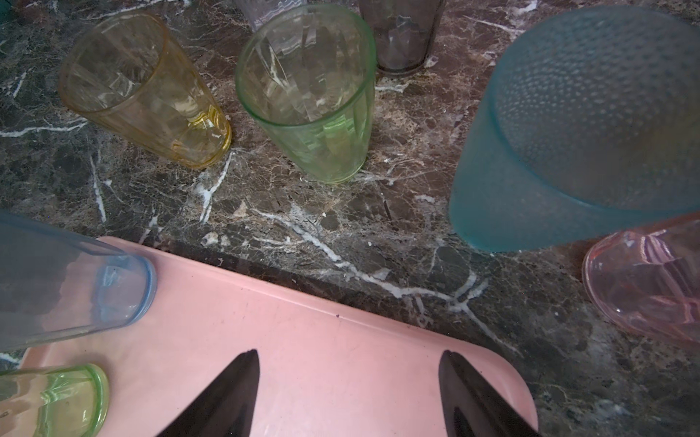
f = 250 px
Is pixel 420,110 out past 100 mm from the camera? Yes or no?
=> Yes
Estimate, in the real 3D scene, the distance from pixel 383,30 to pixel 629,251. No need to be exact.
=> 228 mm
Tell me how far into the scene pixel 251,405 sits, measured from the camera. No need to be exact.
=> 89 mm
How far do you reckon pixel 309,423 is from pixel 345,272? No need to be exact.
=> 100 mm
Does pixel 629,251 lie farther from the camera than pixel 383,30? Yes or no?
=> No
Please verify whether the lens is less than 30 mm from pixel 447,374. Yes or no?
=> No
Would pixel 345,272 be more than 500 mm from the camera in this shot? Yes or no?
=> No
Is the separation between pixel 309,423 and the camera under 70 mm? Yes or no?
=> No
